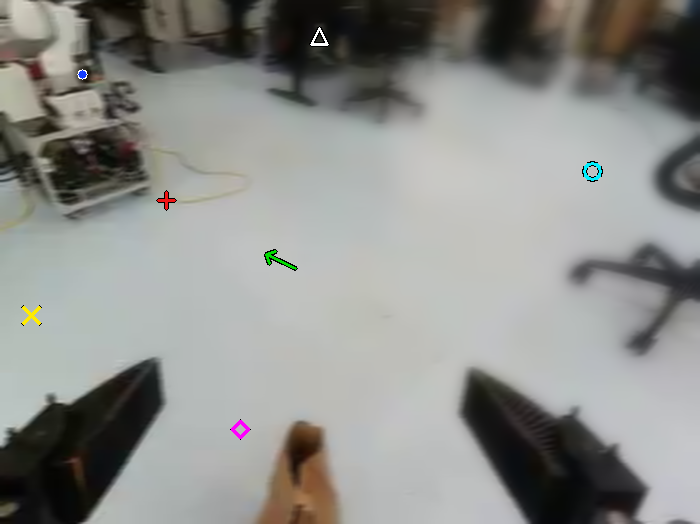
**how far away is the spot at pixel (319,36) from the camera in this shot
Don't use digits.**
Sixteen feet

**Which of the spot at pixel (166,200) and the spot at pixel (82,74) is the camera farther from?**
The spot at pixel (166,200)

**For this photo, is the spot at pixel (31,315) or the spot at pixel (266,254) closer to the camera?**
The spot at pixel (31,315)

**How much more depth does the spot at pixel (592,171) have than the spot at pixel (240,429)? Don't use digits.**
Six feet

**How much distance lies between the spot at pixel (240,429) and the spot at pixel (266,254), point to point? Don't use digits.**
Three feet

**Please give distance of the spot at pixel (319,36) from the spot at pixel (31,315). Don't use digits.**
Sixteen feet

